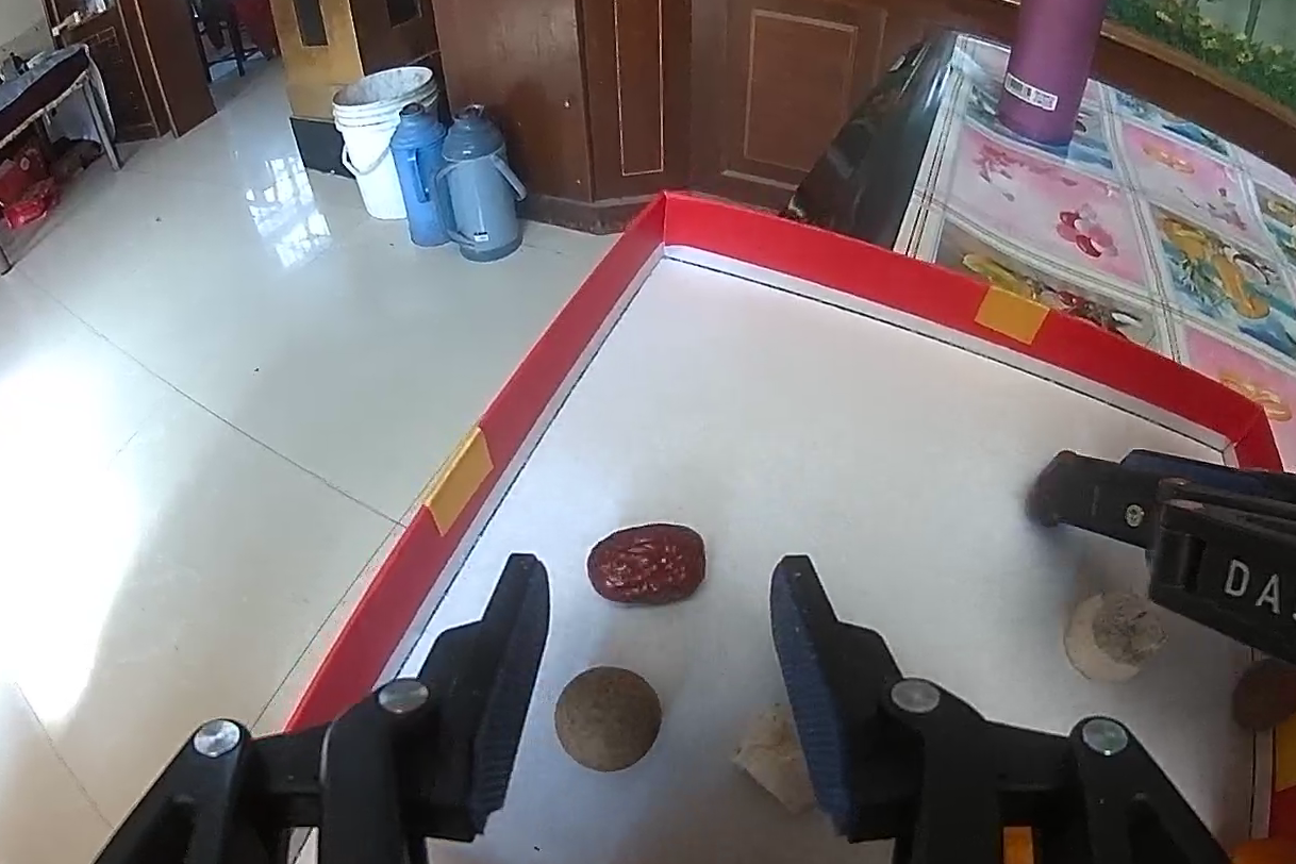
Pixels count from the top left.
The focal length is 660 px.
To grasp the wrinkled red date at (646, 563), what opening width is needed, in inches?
I'd say 0.8 inches.

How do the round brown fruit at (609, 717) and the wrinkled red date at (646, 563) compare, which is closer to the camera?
The round brown fruit, by the look of it.

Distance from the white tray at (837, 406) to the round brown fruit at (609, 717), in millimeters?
Around 121 millimeters, point to point.

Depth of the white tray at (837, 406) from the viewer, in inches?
7.9 inches.

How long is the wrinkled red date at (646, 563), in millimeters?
Around 29 millimeters, longest side.

